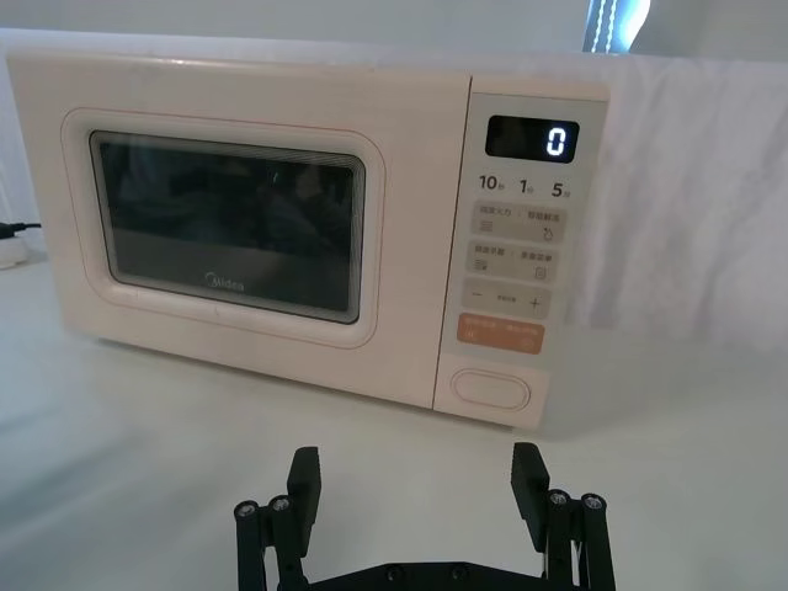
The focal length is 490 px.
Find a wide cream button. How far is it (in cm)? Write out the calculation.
Pixel: (491, 388)
Edges: (451, 382), (530, 396)
Span in the image = √((530 - 451)² + (396 - 382)²) = 80 px
Actual span ≈ 5.7 cm
Distance = focal length · actual span / span in the image = 490 · 5.7 / 80 = 34.9 cm
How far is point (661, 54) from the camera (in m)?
0.58
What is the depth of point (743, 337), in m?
0.60
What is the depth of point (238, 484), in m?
0.31
